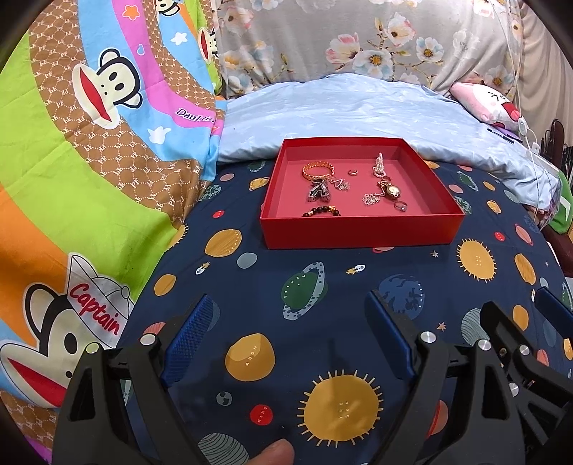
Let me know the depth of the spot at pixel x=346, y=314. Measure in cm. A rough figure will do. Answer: Roughly 19 cm.
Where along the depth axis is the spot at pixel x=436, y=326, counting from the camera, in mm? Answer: Looks like 164 mm.
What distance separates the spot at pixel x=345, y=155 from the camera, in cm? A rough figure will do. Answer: 40 cm from the camera.
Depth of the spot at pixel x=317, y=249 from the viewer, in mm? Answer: The depth is 256 mm.
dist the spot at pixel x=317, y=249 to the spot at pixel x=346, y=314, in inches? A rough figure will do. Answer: Estimated: 3 in.
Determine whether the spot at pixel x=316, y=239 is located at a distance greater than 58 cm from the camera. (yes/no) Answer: No
